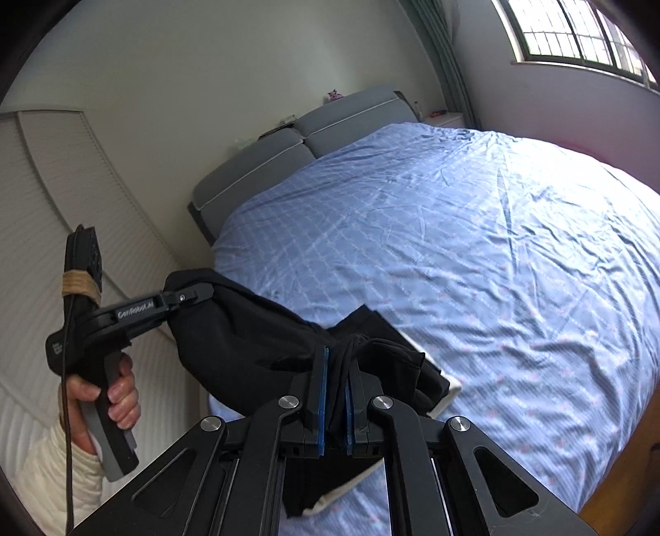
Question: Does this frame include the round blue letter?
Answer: Nope

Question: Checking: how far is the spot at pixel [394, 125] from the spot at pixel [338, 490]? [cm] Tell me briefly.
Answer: I'd say 189.2 cm.

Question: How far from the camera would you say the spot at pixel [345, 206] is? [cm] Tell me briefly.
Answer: Approximately 100.7 cm.

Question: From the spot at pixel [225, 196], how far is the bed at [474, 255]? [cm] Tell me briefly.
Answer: Just about 160.3 cm.

